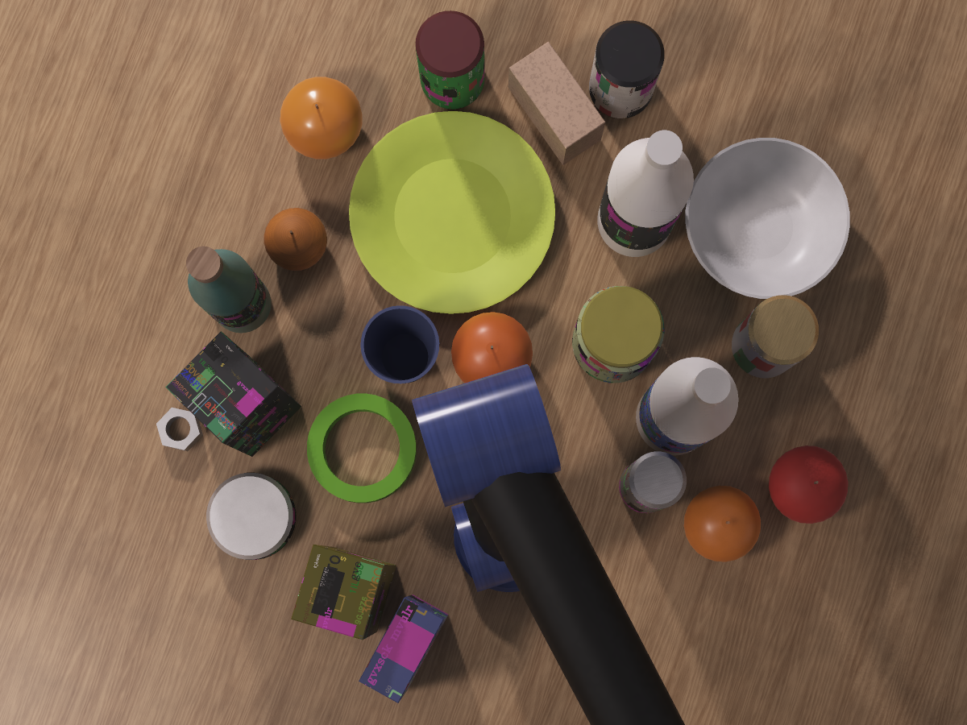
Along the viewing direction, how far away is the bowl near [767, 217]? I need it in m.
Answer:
1.72 m
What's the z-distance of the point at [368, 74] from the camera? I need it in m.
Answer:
1.75 m
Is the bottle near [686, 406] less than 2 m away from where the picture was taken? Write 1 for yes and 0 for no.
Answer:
1
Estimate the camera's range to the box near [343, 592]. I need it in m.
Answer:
1.50 m
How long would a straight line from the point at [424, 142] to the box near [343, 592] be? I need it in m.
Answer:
0.49 m
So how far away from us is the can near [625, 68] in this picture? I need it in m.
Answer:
1.62 m
